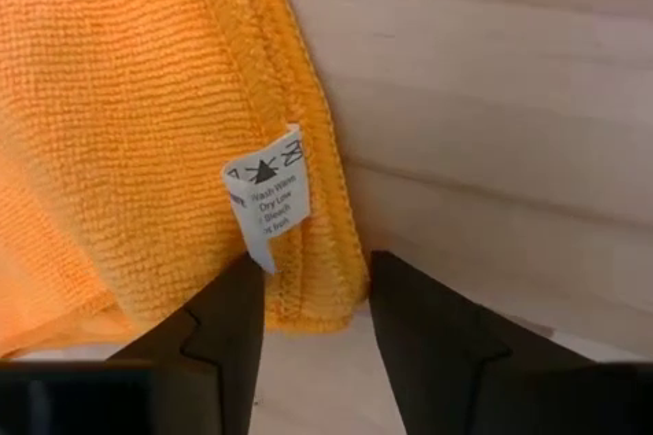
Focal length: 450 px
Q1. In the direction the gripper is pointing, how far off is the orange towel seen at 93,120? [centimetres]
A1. 1.3 cm

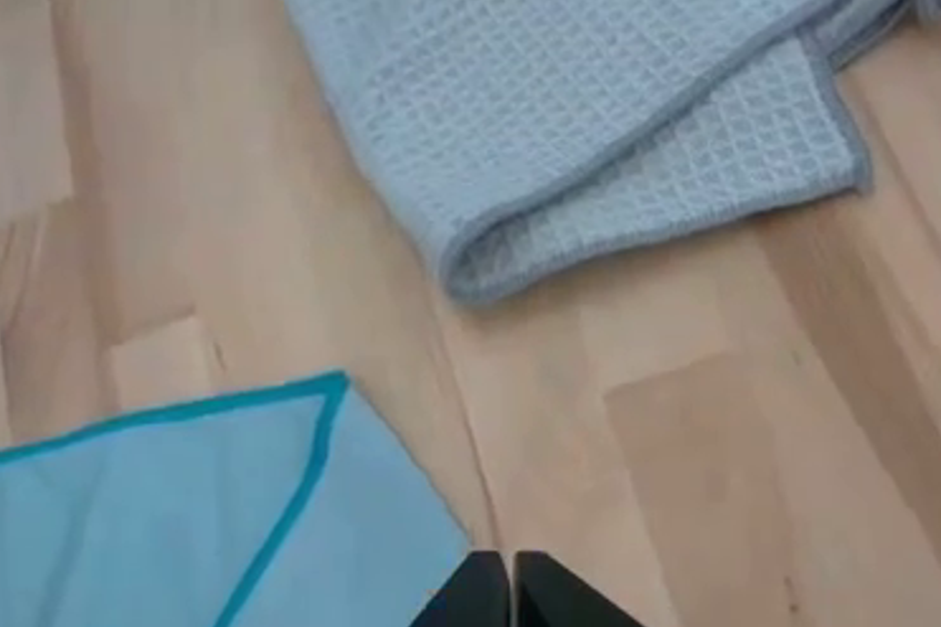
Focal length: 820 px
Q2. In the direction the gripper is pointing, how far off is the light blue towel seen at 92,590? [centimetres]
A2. 17.3 cm

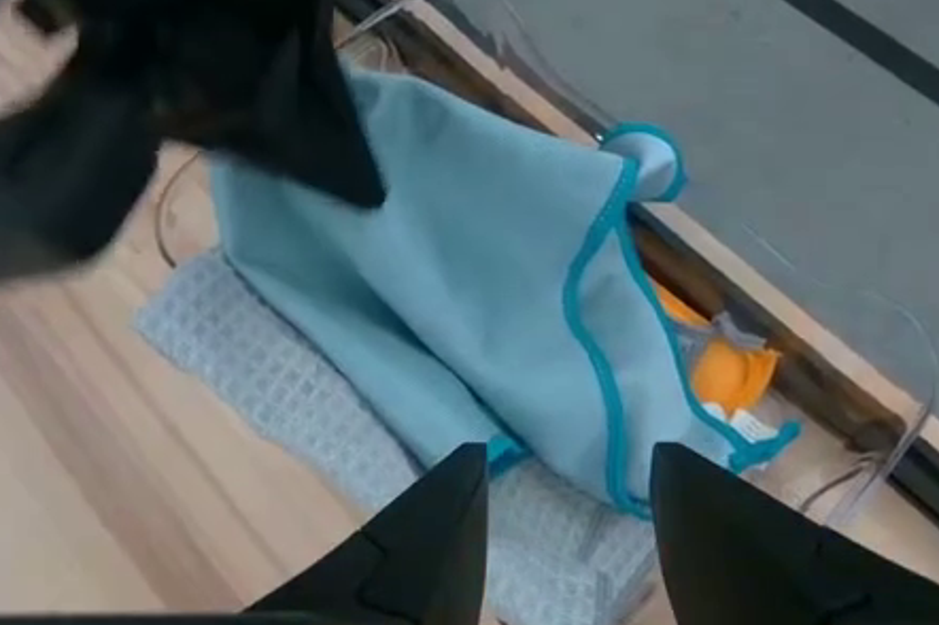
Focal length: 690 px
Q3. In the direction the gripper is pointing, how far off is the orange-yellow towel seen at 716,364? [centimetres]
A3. 19.2 cm

